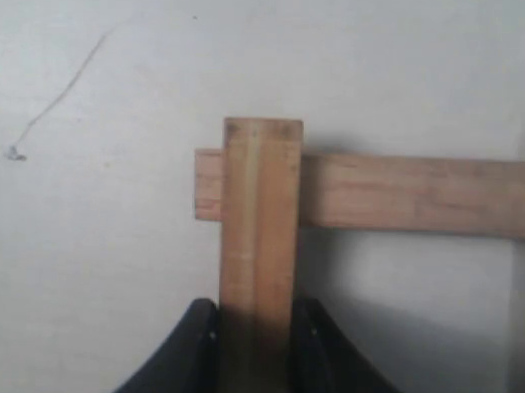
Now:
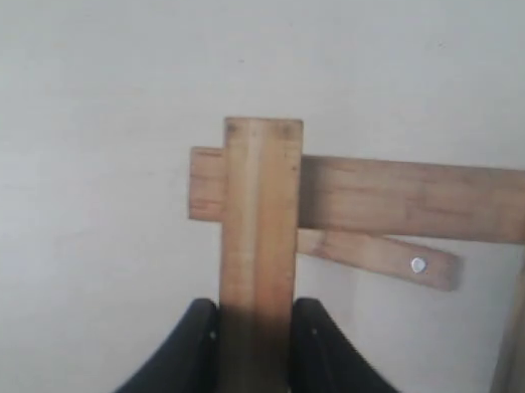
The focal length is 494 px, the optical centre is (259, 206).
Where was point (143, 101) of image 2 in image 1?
out of view
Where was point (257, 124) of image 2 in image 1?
moved
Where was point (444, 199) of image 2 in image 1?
moved
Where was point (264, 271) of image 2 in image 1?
moved
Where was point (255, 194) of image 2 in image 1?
moved
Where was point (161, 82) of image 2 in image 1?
out of view
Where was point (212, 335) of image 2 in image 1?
on the gripper
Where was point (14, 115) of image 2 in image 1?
out of view
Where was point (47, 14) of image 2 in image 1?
out of view
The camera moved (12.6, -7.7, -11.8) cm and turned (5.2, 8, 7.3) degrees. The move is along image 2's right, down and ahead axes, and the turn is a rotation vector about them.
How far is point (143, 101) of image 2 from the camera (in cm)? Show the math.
Match in image 1: out of view, so can't triangulate
Depth ≈ 25.9 cm
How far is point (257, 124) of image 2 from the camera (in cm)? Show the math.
Match in image 1: it moved, so can't triangulate
Depth ≈ 10.1 cm
